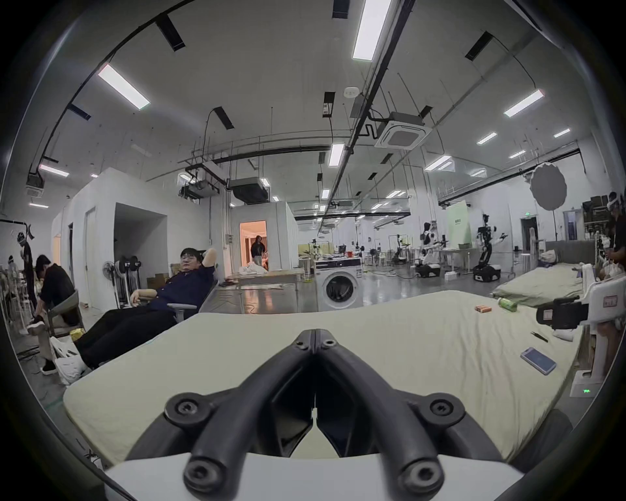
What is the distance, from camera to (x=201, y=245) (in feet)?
19.817

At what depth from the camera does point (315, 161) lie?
819.1 cm

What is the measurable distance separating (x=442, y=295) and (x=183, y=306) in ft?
6.107

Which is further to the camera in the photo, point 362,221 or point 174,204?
point 362,221

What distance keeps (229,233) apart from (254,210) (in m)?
1.386

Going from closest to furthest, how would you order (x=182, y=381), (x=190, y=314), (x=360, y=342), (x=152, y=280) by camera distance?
(x=182, y=381) < (x=360, y=342) < (x=190, y=314) < (x=152, y=280)

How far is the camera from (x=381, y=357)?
56.0 centimetres

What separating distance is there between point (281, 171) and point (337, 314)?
910.8 centimetres

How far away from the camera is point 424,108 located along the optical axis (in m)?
4.113

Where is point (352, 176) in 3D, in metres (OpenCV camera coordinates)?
(2.154, -4.102, 9.547)

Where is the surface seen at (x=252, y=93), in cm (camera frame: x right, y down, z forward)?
(-167.9, -430.4, 367.3)

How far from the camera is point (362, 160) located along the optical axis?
319.89 inches

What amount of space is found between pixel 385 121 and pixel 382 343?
3906mm

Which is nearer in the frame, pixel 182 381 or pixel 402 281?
pixel 182 381

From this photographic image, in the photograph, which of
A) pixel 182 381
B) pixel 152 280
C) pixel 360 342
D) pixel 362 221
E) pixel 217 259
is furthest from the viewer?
pixel 362 221

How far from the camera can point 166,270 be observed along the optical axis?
428.4 centimetres

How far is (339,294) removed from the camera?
2391mm

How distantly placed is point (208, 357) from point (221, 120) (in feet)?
21.605

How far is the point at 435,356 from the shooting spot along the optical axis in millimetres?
480

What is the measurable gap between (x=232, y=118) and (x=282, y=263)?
18.244ft

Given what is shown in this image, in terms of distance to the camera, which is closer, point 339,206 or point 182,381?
point 182,381

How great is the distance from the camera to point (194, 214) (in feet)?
18.777

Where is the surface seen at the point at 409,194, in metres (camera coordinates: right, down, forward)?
(4.147, -2.434, 7.069)
